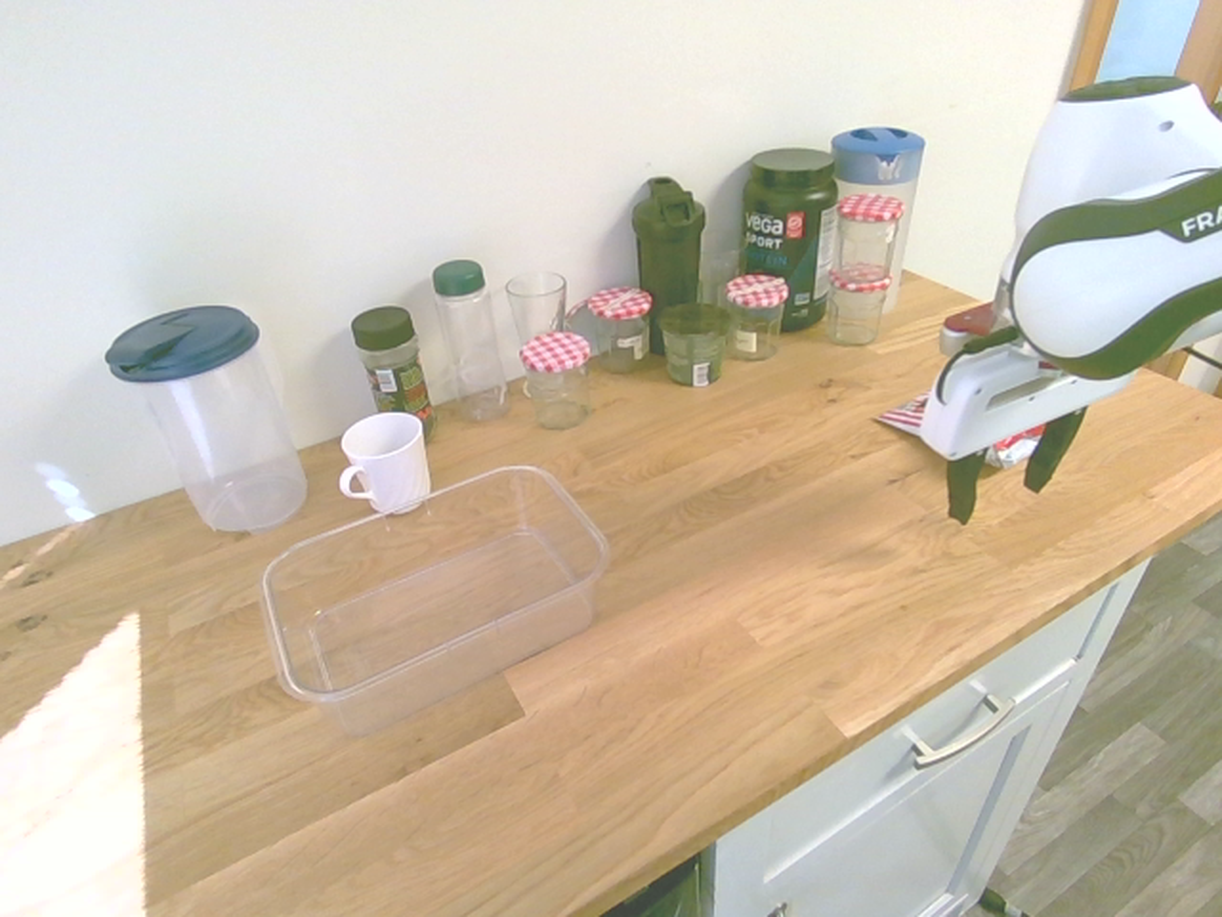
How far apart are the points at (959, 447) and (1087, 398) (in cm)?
13.0
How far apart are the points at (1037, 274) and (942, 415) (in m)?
0.16
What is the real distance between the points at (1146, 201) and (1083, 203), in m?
0.04
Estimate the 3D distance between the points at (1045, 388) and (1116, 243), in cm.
22.0
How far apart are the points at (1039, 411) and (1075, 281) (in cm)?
22.2
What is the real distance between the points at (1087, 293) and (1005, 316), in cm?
16.2
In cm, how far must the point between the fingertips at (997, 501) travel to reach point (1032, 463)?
4.7
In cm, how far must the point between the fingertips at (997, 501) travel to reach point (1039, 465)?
4.8
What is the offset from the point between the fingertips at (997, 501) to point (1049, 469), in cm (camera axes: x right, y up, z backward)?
3.8, 3.0, 1.5
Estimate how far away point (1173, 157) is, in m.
0.44
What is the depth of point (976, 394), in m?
0.55
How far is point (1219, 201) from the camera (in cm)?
34.4
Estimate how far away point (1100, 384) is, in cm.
61.0
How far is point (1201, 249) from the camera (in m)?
0.36
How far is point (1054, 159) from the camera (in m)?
0.48
